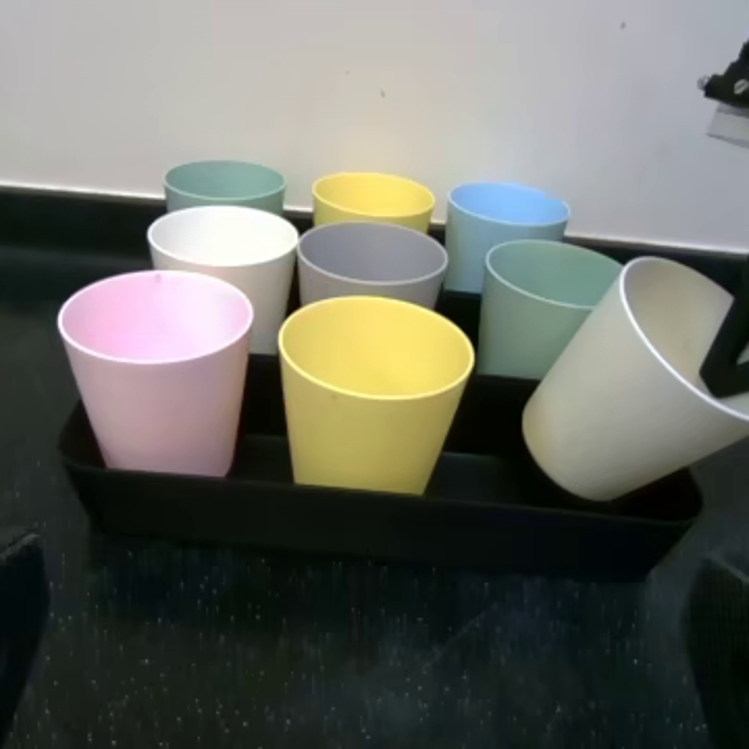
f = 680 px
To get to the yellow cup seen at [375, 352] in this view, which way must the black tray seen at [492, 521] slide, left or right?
Left.
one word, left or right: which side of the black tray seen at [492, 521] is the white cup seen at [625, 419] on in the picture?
Right.
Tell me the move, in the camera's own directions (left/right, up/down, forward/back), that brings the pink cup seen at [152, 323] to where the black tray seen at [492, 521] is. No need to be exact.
Right by 140 mm; down by 79 mm; back by 38 mm.
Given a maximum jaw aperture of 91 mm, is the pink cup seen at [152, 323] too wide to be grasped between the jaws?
No.
